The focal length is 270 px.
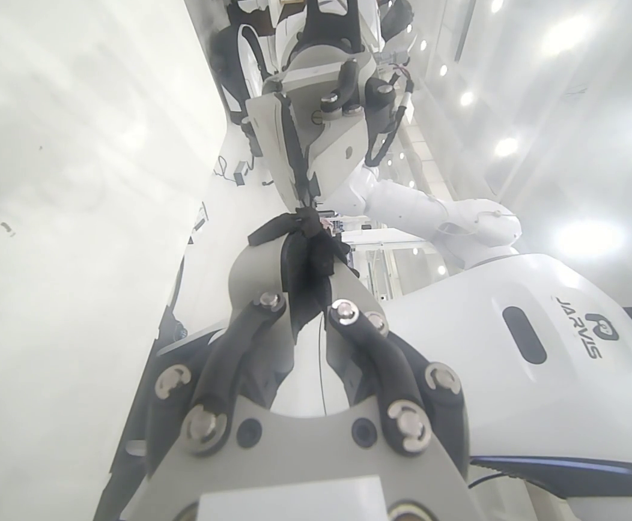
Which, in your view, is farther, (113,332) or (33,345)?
(113,332)

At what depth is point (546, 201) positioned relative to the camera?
13.044 ft

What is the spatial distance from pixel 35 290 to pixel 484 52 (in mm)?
6266

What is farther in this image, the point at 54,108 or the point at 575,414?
the point at 575,414

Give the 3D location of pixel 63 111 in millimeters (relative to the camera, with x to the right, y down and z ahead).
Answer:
(-246, -146, 248)

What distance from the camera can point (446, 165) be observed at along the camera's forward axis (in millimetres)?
5310

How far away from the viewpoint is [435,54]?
5.084 metres

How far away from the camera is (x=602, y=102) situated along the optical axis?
3.094m

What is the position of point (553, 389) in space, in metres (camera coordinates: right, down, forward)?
(0.259, 0.139, 0.306)

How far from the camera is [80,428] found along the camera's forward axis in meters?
0.263

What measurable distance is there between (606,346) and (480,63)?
6.017 m

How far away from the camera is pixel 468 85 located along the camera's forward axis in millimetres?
4761

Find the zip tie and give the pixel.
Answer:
(266, 233)

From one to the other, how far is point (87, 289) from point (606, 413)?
545mm

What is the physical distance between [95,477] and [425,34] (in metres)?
7.115

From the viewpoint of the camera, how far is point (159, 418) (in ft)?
0.223

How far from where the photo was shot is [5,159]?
0.204 metres

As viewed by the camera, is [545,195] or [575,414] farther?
[545,195]
